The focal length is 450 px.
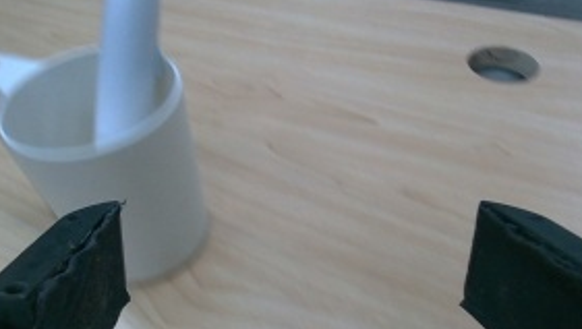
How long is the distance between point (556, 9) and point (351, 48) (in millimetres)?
1499

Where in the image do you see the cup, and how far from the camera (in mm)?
(112, 160), 167 mm

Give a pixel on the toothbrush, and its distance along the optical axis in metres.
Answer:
(125, 40), 0.183 metres

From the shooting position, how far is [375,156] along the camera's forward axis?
11.41 inches

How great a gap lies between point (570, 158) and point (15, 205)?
342 millimetres

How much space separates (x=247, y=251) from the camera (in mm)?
240

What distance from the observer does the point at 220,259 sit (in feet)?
0.775

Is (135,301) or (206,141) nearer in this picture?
(135,301)

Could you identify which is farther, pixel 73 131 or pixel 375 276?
pixel 375 276

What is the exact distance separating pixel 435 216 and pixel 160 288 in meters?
0.155

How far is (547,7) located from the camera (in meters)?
1.582

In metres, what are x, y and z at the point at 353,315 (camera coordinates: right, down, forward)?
(0.029, 0.072, 0.213)

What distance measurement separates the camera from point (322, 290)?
0.223 metres

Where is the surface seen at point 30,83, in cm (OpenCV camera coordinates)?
(-11.1, -3.4, 18.4)

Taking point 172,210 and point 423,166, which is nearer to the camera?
point 172,210

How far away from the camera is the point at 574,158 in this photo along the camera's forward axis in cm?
28.4

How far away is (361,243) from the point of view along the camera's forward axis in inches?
9.55

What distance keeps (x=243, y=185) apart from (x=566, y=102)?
0.226m

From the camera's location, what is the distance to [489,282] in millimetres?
91
